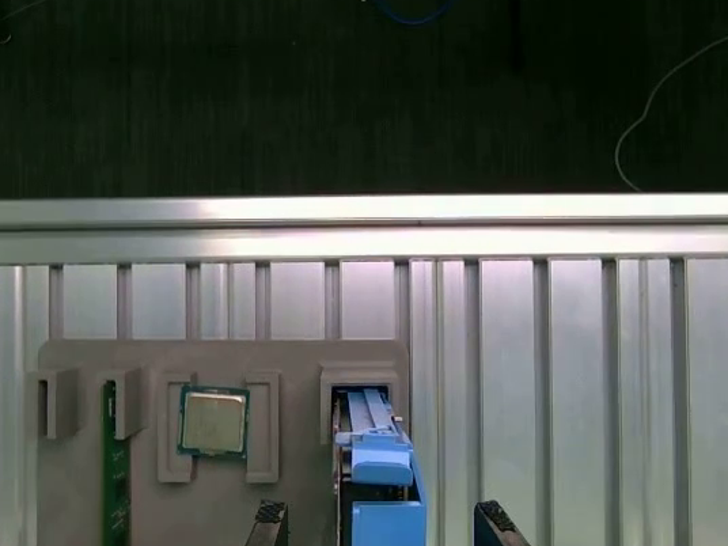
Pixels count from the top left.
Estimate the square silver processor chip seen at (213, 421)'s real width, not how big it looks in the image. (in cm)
3.7 cm
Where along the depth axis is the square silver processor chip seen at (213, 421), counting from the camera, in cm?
28.3 cm
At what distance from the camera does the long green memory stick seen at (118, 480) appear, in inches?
11.1 in
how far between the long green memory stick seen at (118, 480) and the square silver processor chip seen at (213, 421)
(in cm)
5.9 cm
